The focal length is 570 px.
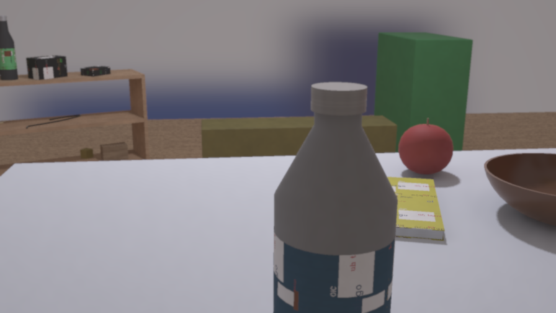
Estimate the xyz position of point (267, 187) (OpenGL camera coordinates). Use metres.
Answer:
(-0.015, -0.042, -0.785)

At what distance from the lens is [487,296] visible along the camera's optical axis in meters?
0.500

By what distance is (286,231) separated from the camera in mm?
307

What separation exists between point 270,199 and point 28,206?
0.992ft

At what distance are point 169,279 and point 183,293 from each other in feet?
0.099

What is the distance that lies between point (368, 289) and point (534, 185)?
0.533 meters

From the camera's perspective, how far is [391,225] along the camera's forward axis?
0.307 metres

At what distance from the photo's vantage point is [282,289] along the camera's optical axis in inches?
12.57

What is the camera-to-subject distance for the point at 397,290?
1.673 feet

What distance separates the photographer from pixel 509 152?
3.193 feet

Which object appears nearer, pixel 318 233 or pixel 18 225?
pixel 318 233

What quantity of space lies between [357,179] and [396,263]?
0.957 ft

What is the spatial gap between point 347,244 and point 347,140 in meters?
0.054

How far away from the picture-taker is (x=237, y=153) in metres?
2.087

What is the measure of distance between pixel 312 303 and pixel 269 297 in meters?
0.197

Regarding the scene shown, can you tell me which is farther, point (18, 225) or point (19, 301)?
point (18, 225)

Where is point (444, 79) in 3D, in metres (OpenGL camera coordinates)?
(0.765, 0.355, -2.608)

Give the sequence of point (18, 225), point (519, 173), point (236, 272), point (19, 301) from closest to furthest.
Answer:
1. point (19, 301)
2. point (236, 272)
3. point (18, 225)
4. point (519, 173)

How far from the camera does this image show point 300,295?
0.309 metres

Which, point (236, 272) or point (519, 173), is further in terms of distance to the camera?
point (519, 173)

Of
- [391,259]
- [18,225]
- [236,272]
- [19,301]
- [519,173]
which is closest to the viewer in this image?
[391,259]

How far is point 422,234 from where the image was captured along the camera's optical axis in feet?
2.031

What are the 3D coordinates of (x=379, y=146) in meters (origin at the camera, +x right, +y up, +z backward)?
(0.384, 0.039, -2.151)
